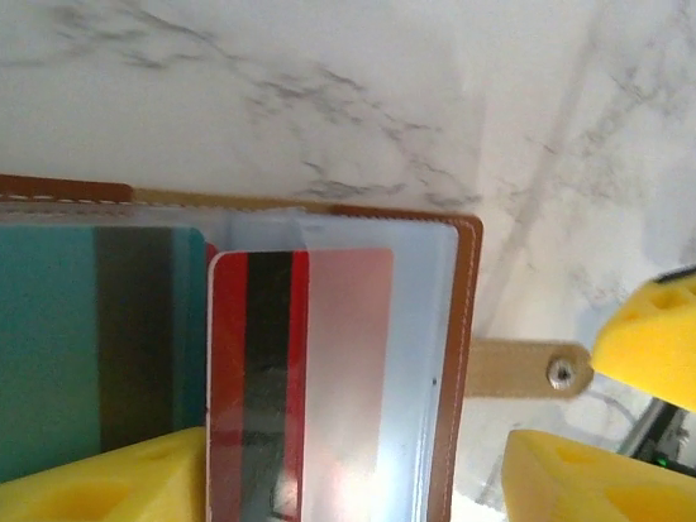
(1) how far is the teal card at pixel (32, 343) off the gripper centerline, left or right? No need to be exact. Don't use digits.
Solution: Two inches left.
